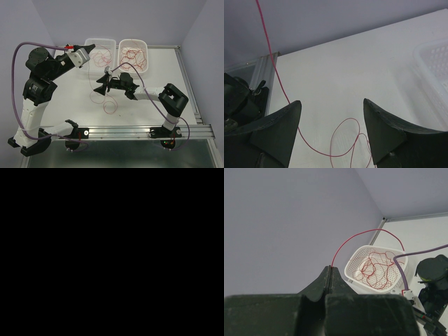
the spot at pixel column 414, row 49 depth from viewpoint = 290 millimeters
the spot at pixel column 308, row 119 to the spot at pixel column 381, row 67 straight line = 256 millimeters
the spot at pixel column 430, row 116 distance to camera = 295 millimeters
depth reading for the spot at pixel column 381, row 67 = 410 millimeters
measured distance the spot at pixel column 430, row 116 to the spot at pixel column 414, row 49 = 148 millimeters
